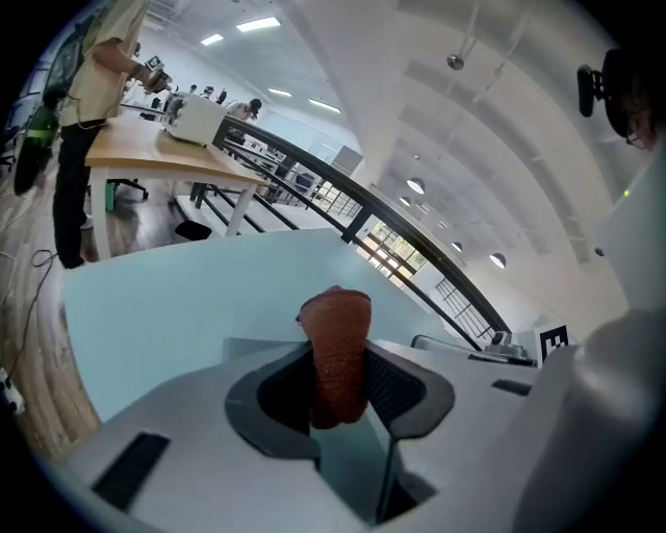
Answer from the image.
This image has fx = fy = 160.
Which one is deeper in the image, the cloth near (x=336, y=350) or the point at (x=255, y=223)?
point at (x=255, y=223)
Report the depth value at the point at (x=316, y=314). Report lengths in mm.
98
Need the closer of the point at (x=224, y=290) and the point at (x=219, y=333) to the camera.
point at (x=219, y=333)
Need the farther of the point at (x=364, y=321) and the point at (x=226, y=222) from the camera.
point at (x=226, y=222)
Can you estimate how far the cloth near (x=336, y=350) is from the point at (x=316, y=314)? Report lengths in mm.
25
